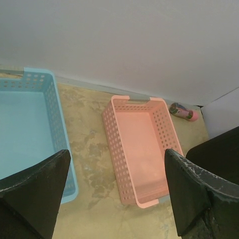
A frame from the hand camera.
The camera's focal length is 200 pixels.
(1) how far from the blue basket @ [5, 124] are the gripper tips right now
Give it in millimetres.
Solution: 392 millimetres
